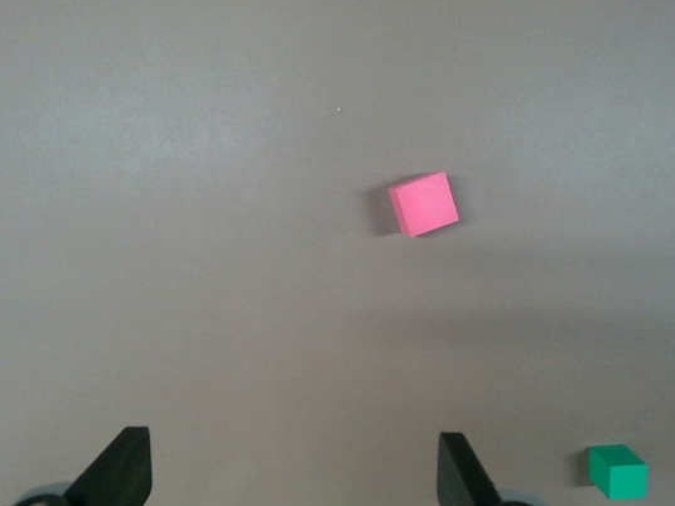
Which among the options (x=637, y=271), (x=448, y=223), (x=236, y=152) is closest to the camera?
(x=448, y=223)

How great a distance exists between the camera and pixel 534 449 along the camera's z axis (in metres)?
0.677

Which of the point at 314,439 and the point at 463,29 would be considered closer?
the point at 463,29

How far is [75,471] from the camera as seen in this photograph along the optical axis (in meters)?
0.657

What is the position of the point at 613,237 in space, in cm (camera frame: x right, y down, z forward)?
(35.7, -1.9, 63.9)

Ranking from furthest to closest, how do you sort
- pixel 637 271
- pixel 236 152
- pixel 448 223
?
1. pixel 637 271
2. pixel 236 152
3. pixel 448 223

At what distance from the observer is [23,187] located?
1.977 feet

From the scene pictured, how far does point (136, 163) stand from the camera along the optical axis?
604 millimetres

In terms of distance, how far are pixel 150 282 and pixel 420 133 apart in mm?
391

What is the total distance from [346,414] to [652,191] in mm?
492

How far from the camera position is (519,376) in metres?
0.661

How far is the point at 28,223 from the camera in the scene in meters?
0.609

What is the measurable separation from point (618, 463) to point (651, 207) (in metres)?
0.338

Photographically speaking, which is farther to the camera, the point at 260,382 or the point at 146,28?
the point at 260,382

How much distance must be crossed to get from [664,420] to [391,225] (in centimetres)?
47.4

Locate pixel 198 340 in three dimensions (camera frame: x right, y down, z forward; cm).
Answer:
(-18.4, 11.5, 63.8)

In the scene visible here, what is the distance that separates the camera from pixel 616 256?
0.643 metres

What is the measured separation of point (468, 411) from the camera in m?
0.665

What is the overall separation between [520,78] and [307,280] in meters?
0.361

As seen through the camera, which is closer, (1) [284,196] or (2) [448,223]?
(2) [448,223]

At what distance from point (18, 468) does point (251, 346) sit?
37.7 centimetres

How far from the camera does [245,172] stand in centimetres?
61.0

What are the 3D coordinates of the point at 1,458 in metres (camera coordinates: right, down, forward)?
(-0.467, 0.286, 0.651)
